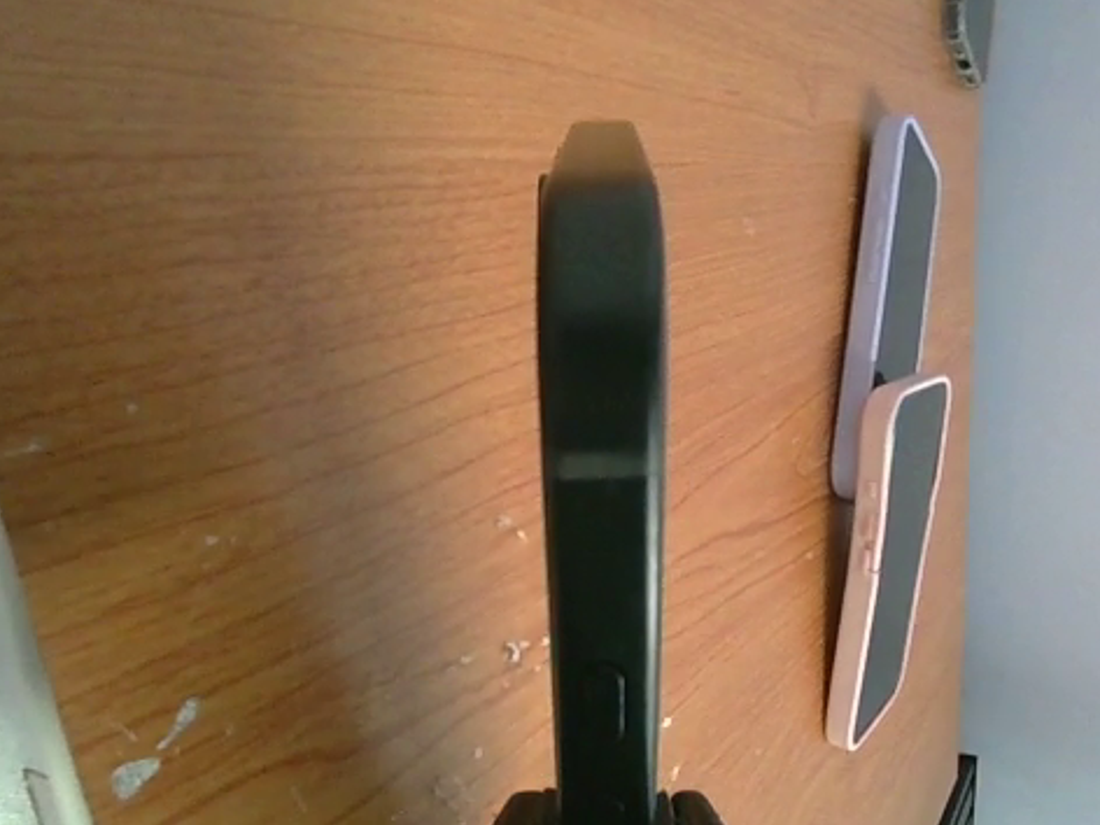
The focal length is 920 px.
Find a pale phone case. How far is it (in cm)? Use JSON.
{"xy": [879, 418], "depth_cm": 32.9}
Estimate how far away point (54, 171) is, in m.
0.103
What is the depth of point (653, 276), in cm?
6.3
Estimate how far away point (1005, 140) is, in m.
0.577
